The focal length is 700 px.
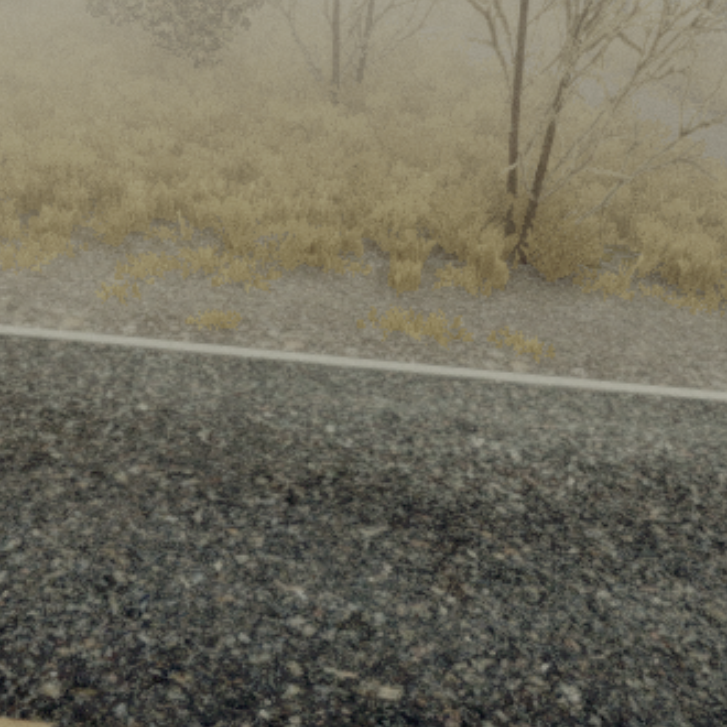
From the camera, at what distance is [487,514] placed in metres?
4.38

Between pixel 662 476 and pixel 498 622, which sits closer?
pixel 498 622

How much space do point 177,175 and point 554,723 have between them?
8466mm

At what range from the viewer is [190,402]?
505cm

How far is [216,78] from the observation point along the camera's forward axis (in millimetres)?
14302

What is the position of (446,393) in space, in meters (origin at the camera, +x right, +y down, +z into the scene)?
(0.61, 0.27, 5.66)

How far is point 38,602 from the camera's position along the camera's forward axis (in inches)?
128

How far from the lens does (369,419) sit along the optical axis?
16.9 ft

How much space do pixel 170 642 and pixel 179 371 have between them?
2.64 m

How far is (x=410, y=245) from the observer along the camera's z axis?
8.12 meters

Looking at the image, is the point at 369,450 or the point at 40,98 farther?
the point at 40,98

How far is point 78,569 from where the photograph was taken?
3484 mm

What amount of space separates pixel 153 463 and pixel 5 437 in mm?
1024

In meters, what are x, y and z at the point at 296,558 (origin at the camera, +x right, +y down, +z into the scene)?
(-0.38, 1.09, 3.80)

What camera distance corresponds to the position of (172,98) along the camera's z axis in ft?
38.7

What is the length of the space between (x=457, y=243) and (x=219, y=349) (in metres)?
3.62

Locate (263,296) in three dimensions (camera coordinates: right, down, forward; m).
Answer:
(-1.02, -0.63, 7.12)

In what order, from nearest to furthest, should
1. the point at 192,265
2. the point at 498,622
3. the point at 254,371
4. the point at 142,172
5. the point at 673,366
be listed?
1. the point at 498,622
2. the point at 254,371
3. the point at 673,366
4. the point at 192,265
5. the point at 142,172

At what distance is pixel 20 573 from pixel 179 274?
173 inches

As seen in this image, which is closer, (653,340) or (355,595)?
(355,595)

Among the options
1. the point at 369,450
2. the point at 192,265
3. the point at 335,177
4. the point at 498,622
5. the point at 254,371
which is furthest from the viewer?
the point at 335,177

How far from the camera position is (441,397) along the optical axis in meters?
5.58

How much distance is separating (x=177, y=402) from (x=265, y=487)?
115 centimetres
